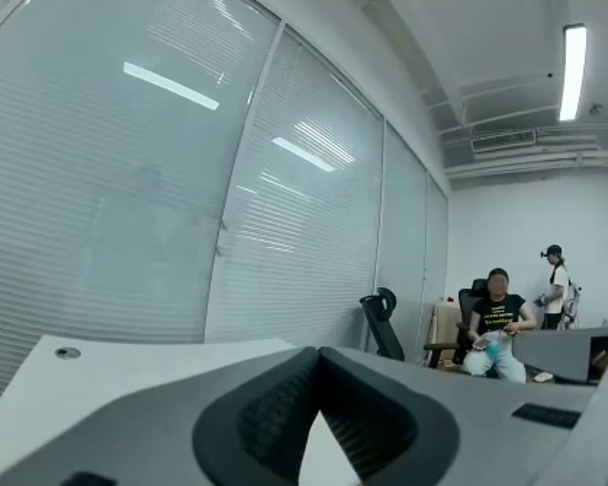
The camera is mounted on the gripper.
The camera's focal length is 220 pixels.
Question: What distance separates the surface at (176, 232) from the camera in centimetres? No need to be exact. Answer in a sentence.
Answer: The depth of the surface at (176, 232) is 66cm.

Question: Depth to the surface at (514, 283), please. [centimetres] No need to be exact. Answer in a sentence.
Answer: The image puts the surface at (514, 283) at a depth of 224cm.

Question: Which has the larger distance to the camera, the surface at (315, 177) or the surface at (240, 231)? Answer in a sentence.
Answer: Seen from the camera, of the surface at (315, 177) and the surface at (240, 231) the further one is the surface at (315, 177).

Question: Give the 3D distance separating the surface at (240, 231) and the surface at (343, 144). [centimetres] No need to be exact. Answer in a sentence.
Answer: Between the surface at (240, 231) and the surface at (343, 144), the distance is 83cm.

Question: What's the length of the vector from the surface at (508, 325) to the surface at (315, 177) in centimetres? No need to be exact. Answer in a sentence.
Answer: Measured point to point, the surface at (508, 325) and the surface at (315, 177) are 176cm apart.

